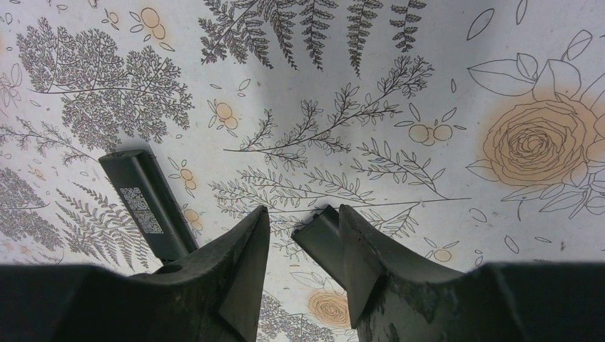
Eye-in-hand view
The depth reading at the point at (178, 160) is 206mm.
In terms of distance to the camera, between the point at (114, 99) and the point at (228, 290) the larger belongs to the point at (114, 99).
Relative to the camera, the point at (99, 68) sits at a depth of 188mm.
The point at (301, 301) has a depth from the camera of 239mm.
